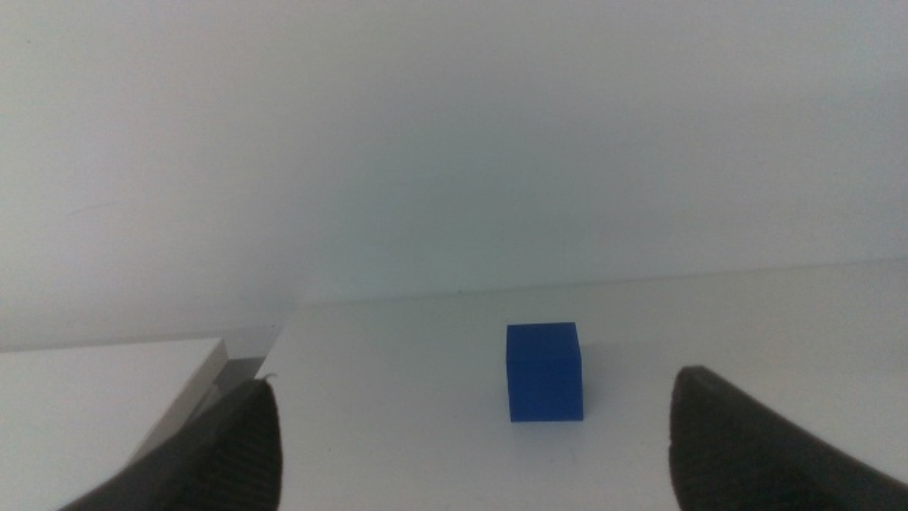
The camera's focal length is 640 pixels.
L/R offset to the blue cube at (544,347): right: 5.9 centimetres
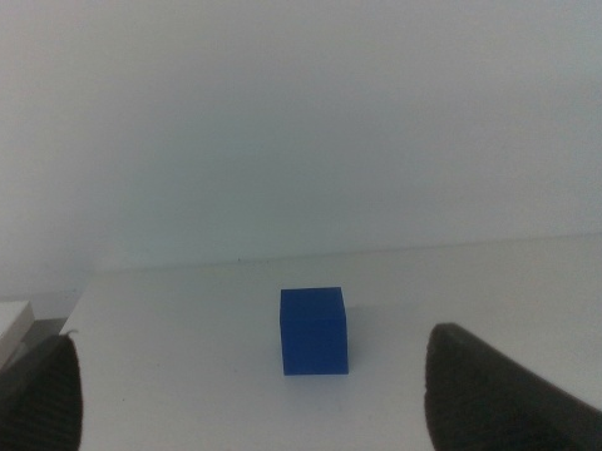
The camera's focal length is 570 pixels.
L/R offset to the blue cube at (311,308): right: 5.7 centimetres
